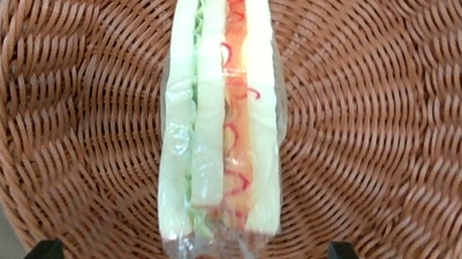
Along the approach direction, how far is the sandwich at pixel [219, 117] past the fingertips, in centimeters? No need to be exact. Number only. 3
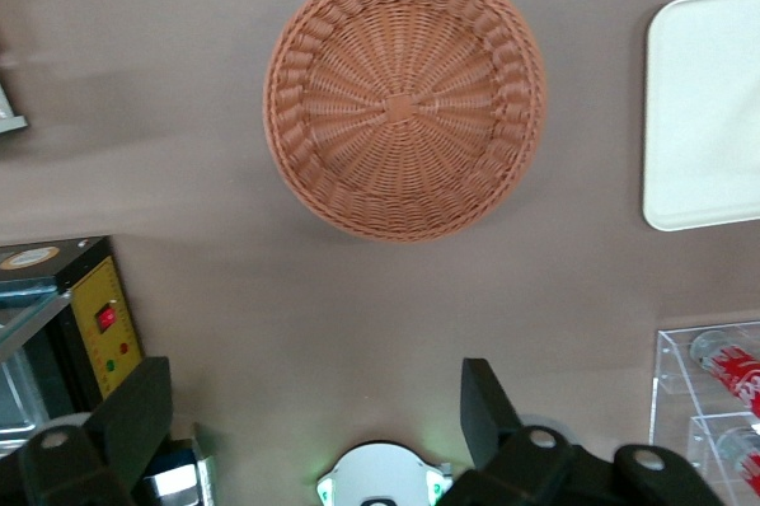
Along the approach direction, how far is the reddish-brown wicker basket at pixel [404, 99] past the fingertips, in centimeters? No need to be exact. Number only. 41
